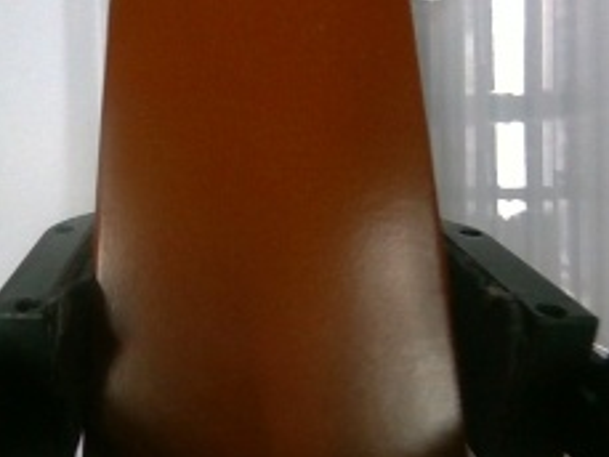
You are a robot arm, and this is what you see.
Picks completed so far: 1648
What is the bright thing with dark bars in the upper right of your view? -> It looks like a window behind sheer curtains.
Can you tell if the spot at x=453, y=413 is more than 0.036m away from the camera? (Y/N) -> Y.
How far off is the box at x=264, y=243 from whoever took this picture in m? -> 0.082m.
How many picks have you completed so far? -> I have completed 1648 picks so far.
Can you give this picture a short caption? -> A smooth reddish-brown object fills the middle of the view between two black gripper fingers.
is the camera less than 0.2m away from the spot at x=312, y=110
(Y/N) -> Y.
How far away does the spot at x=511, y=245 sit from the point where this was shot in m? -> 0.196m.
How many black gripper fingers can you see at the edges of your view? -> Two.
